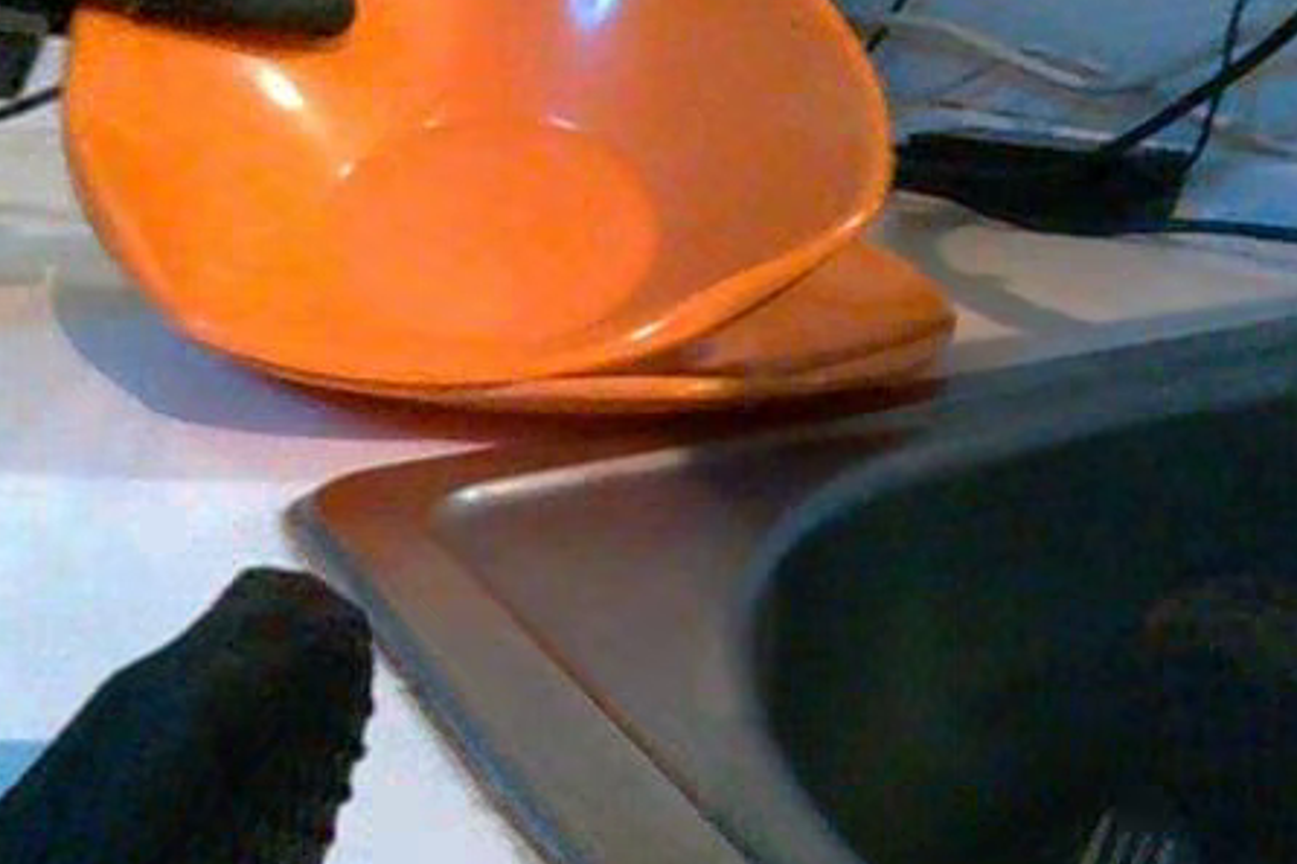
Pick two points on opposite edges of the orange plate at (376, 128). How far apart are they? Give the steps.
Physical size ≈ 19.4 cm
Opposite edges: (72, 164), (866, 72)
Apparent size = √((866 - 72)² + (164 - 72)²) = 799 px
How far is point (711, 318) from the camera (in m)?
0.25
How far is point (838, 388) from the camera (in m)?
0.27
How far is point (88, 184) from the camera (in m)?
0.27
